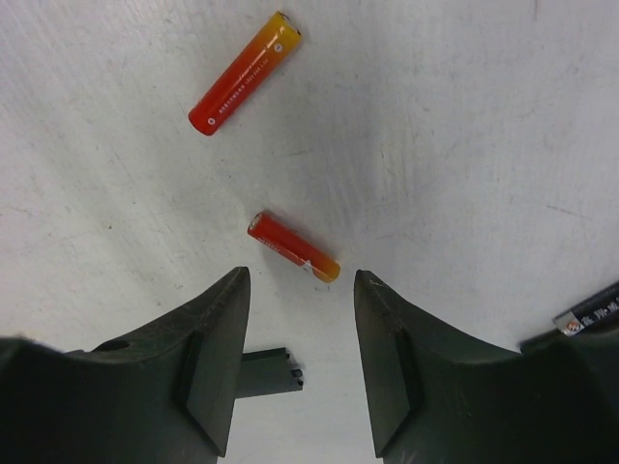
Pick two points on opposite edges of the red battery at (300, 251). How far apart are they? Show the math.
Physical span ≈ 4.4 cm
Endpoints: (252, 220), (337, 276)
Span in the image = √((337 - 252)² + (276 - 220)²) = 102 px
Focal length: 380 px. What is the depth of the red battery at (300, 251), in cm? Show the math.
Distance from the camera = focal length × physical span / span in the image = 380 × 4.4 / 102 = 16.4 cm
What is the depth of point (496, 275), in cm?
17.5
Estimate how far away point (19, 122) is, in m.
0.129
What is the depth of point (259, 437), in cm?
28.1
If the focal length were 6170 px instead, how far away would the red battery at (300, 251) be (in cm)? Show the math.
Distance from the camera = focal length × physical span / span in the image = 6170 × 4.4 / 102 = 266.2 cm
